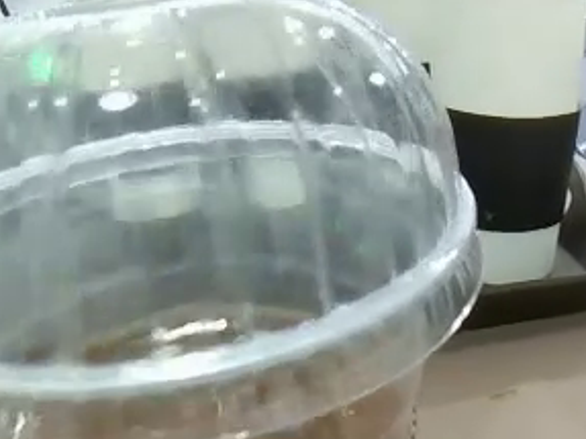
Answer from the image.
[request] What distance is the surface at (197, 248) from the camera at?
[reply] 79 millimetres
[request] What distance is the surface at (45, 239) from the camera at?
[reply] 77 millimetres
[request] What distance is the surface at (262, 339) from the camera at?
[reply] 77 millimetres
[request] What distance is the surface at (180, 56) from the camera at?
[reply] 80 millimetres
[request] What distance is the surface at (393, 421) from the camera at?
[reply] 94 millimetres
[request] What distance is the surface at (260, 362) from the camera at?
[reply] 75 millimetres
